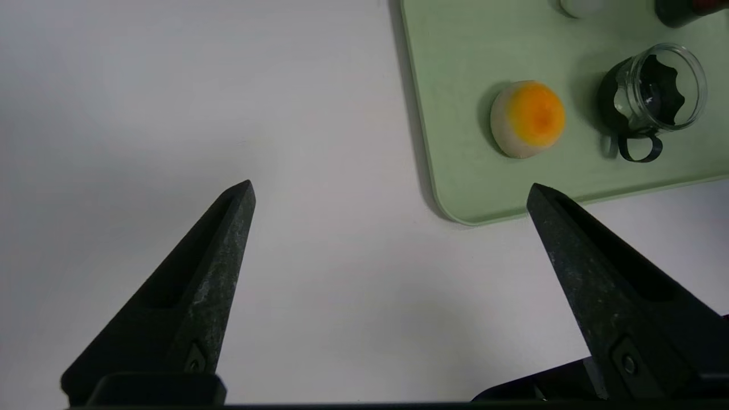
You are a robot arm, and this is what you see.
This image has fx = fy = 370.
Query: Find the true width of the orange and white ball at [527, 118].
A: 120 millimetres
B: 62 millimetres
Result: B
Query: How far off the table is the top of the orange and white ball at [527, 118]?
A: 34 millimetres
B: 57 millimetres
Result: A
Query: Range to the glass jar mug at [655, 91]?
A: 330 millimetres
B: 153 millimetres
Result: A
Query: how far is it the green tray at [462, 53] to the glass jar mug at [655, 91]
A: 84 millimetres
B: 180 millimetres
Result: B
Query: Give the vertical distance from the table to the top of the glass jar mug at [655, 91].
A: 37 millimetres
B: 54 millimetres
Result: B
